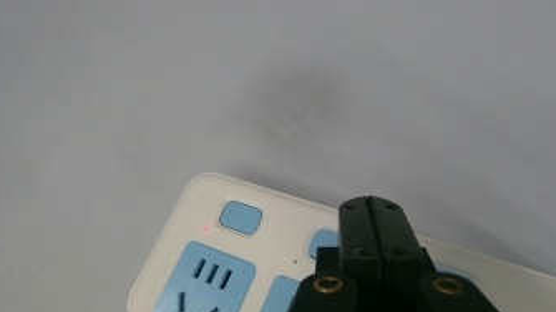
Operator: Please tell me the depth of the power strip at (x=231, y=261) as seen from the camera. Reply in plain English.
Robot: About 14.2 centimeters.
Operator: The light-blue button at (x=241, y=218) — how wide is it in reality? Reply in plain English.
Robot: Close to 1.1 centimeters.
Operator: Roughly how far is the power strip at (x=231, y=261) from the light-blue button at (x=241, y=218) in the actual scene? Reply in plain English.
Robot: 1.8 centimeters
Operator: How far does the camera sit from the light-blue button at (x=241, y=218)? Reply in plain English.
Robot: Maybe 14.8 centimeters.
